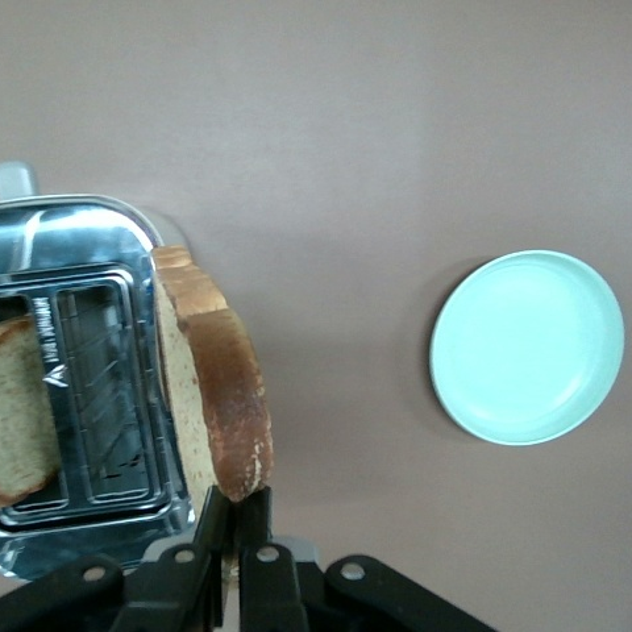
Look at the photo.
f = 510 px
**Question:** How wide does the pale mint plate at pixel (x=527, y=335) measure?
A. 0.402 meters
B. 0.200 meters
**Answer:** B.

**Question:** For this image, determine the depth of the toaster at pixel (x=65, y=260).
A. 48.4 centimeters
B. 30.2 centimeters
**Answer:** B.

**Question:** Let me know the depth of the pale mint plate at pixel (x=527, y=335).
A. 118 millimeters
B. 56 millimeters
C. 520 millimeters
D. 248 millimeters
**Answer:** C.

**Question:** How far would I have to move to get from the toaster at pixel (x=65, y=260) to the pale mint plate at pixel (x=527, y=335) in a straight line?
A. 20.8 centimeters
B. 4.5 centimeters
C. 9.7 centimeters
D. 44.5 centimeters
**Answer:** D.

